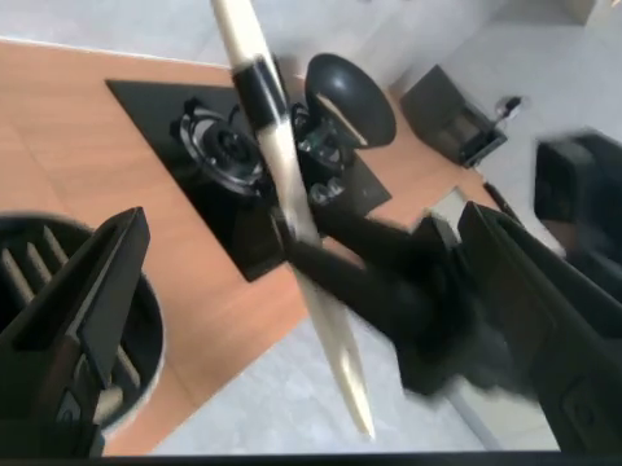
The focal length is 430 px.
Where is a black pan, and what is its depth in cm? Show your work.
Location: (344, 95)
Opposite edges: (310, 64), (389, 143)
Size in the image = sqrt((389 - 310)^2 + (143 - 64)^2) = 112 px
True size: about 26.6 cm
Depth = focal length * true size / size in the image = 430 * 26.6 / 112 = 102.1 cm
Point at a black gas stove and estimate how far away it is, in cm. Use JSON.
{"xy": [188, 118], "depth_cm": 77.7}
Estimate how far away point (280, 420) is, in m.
1.504
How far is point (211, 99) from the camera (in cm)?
86.8
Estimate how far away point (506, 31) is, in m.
1.810
